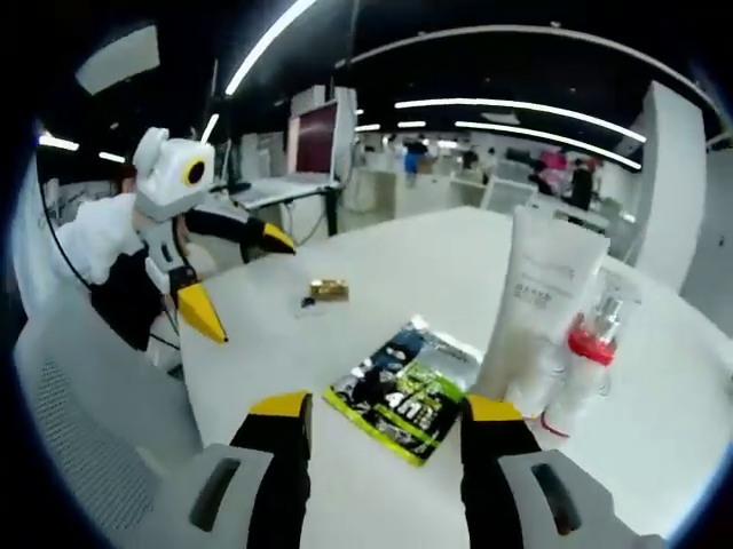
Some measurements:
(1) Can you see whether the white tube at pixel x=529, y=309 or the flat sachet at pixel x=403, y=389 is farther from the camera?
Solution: the flat sachet
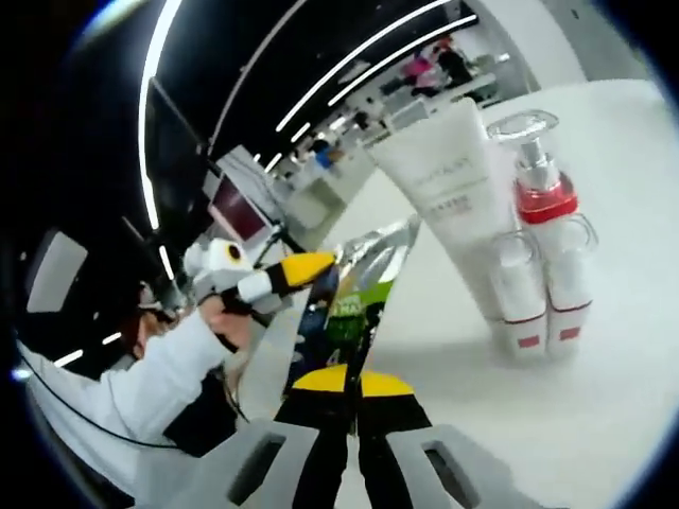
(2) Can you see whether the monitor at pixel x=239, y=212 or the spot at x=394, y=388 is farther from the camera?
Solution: the monitor at pixel x=239, y=212
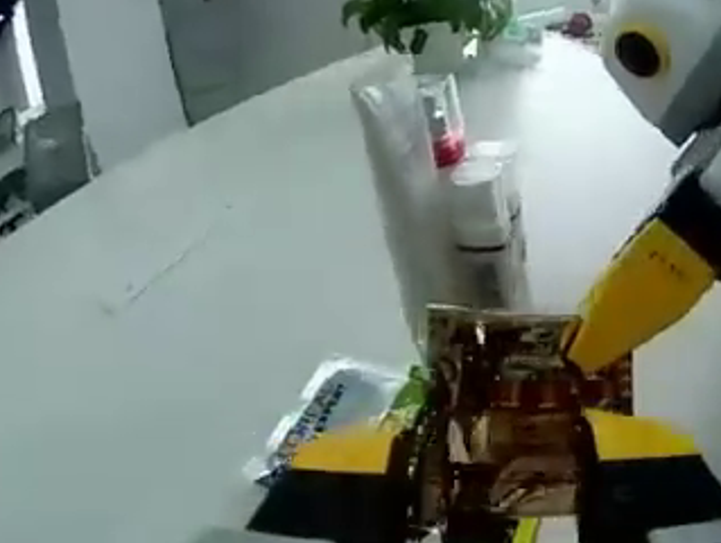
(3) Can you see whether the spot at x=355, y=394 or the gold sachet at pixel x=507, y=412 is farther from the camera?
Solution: the spot at x=355, y=394
